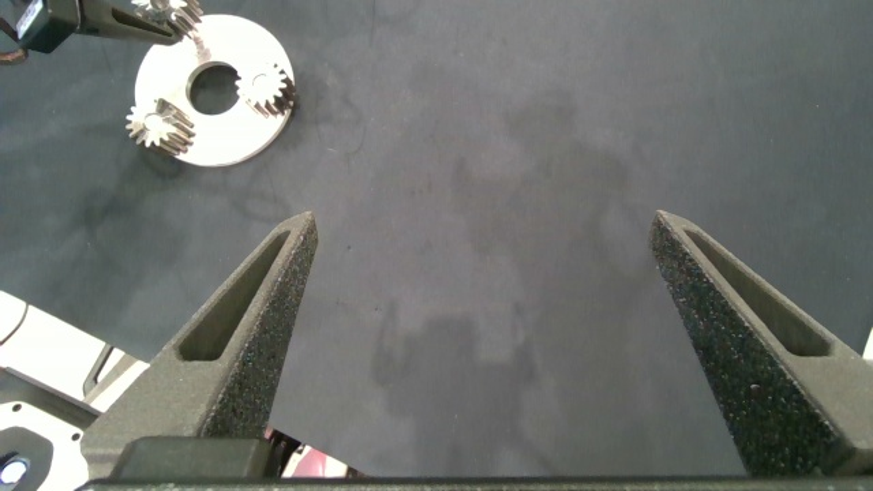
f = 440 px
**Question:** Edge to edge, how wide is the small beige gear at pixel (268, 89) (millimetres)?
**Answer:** 45 millimeters

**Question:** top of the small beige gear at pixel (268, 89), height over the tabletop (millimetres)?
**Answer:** 19 millimeters

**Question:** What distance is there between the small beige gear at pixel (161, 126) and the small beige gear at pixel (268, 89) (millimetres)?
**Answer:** 88 millimeters

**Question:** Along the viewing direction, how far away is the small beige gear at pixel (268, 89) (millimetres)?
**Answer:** 376 millimeters

